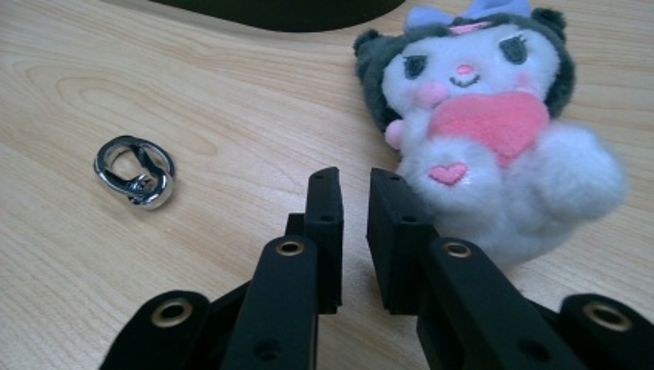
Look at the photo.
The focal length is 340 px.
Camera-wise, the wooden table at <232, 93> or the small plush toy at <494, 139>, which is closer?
That's the small plush toy.
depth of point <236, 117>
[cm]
Roughly 16.8 centimeters.
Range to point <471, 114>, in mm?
Its depth is about 88 millimeters.
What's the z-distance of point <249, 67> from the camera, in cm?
Looks like 19.1 centimeters.
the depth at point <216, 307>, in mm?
I'd say 63 millimeters.
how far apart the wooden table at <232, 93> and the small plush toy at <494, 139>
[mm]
I'd say 139 millimeters.
